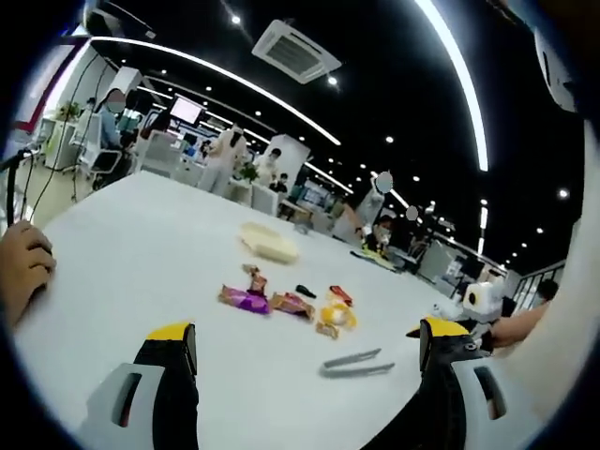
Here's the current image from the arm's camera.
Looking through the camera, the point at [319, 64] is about 169.3 centimeters away.
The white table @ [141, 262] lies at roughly 23.2 centimeters from the camera.
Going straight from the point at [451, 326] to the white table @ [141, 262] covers 36.9 centimeters.
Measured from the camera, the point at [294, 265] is 58.6 centimeters away.
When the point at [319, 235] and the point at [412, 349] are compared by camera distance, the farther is the point at [319, 235].
